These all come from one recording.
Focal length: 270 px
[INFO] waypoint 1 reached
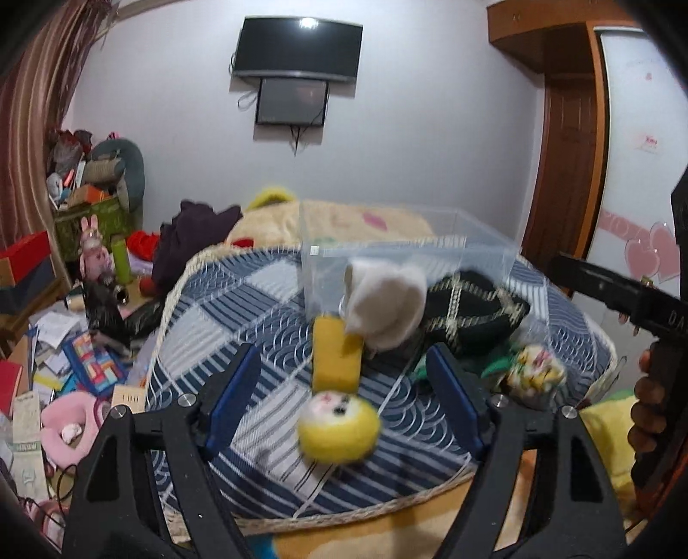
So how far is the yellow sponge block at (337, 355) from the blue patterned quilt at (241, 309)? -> 5.3 inches or so.
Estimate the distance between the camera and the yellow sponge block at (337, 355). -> Depth: 7.1 inches.
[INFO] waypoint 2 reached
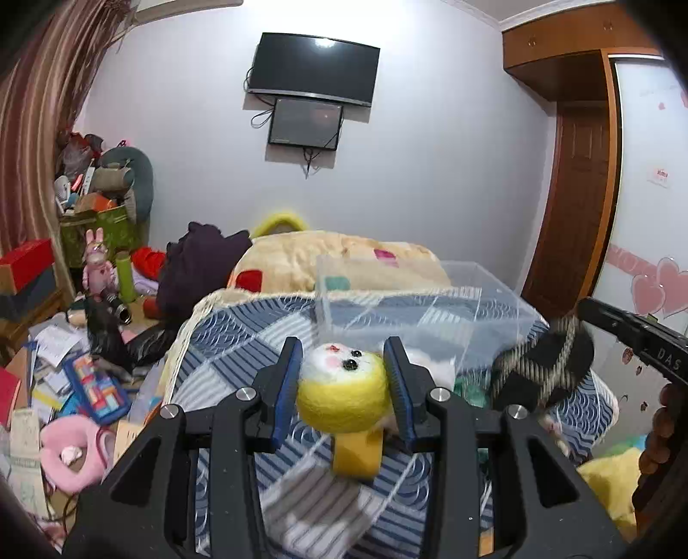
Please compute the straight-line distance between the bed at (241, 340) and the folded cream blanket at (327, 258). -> Approximately 5.9 inches.
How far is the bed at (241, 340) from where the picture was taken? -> Somewhere near 11.5 inches.
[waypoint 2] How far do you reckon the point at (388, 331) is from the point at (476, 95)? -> Looks like 80.6 inches.
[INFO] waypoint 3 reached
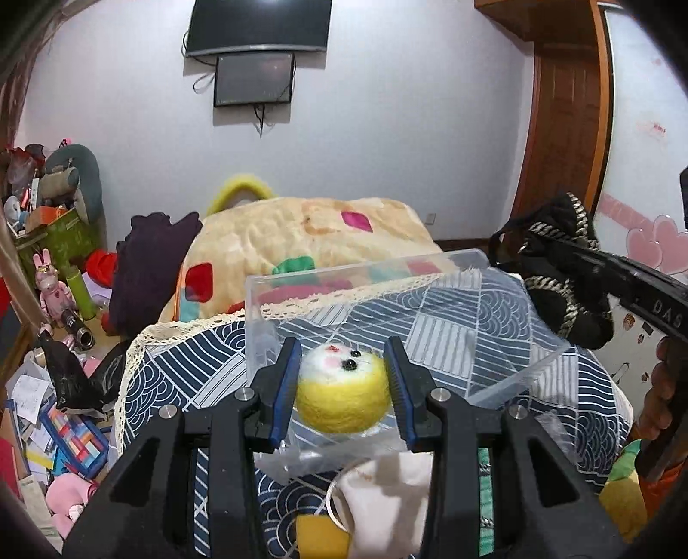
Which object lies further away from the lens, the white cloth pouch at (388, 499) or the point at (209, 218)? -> The point at (209, 218), I'd say.
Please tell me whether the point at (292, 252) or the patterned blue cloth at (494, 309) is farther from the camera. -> The point at (292, 252) is more distant.
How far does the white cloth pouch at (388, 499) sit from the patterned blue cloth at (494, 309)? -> 10.8 inches
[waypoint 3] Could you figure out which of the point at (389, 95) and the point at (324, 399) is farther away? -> That would be the point at (389, 95).
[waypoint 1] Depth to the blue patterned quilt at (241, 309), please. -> The blue patterned quilt at (241, 309) sits about 10.4 inches away.
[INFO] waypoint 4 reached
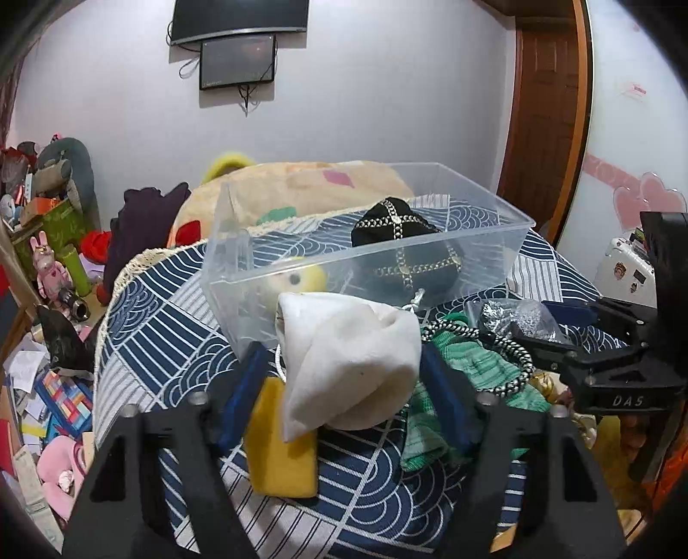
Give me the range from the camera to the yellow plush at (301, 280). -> 5.6 inches from the camera.
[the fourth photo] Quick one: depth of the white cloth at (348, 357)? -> I'd say 3.3 inches.
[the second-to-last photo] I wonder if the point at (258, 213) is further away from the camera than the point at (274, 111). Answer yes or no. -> No.
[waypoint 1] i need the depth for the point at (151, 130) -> 44.0 inches from the camera.
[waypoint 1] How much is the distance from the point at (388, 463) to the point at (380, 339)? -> 3.6 inches
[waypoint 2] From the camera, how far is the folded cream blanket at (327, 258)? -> The camera is 13.6 inches from the folded cream blanket at (327, 258).
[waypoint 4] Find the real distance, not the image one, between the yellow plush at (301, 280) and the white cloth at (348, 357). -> About 2.7 inches apart.
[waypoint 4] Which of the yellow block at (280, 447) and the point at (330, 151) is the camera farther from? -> The point at (330, 151) is further away.
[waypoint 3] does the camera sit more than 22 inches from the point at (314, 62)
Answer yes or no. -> Yes.
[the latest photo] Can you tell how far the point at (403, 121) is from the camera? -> Somewhere near 59.0 inches.
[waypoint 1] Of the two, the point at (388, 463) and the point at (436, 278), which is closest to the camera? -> The point at (388, 463), by the look of it.
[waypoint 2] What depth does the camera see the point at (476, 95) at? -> I'd say 55.6 inches.
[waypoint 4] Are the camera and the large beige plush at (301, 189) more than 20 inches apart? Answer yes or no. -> No.
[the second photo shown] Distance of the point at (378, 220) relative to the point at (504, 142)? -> Just about 48.8 inches.
